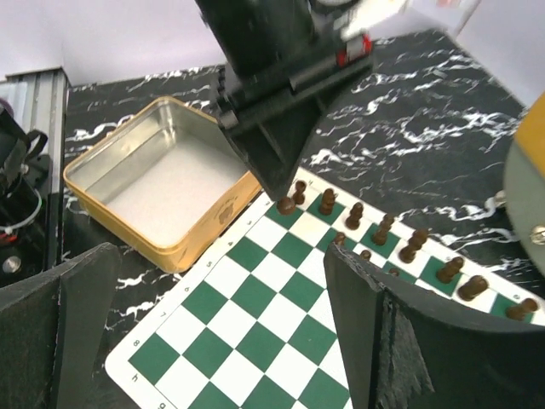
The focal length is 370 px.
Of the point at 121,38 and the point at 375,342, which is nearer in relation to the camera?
the point at 375,342

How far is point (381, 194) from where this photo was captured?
490 mm

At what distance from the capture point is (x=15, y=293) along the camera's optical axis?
0.084 meters

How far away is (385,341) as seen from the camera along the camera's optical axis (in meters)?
0.093

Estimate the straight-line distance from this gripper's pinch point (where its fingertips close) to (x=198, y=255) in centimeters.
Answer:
27.8

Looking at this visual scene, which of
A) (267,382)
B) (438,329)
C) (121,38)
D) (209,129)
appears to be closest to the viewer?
(438,329)

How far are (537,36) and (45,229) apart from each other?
760mm

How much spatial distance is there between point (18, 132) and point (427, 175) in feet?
1.630

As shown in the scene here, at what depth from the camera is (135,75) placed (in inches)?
25.40

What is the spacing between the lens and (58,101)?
22.63 inches

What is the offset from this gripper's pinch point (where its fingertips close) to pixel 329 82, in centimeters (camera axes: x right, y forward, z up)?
(5.4, 7.1, 9.0)

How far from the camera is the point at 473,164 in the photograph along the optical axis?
1.744 feet

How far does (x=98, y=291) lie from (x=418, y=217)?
424 millimetres

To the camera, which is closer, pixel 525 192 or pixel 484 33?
pixel 525 192

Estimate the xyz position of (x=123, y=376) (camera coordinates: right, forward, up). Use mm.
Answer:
(-143, 338, -164)

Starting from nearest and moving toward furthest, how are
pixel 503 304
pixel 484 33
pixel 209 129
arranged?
pixel 503 304 < pixel 209 129 < pixel 484 33

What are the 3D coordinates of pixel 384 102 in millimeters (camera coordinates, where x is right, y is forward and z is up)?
(176, 604, 161)

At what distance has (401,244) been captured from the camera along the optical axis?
44.5 centimetres

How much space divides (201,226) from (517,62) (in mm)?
595

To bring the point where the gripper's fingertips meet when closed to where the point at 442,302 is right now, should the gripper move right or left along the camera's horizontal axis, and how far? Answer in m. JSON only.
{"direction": "right", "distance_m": 0.061}

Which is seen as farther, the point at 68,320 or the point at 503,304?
the point at 503,304

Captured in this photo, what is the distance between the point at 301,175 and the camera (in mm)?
501

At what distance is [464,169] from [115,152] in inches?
18.49

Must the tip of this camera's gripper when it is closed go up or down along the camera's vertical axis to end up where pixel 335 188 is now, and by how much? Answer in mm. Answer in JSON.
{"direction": "up", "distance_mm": 40}

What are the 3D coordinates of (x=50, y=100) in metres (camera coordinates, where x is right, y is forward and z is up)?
(-0.366, 0.576, 0.172)

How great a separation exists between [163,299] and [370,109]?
42.0 cm

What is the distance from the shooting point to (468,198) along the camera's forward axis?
495 millimetres
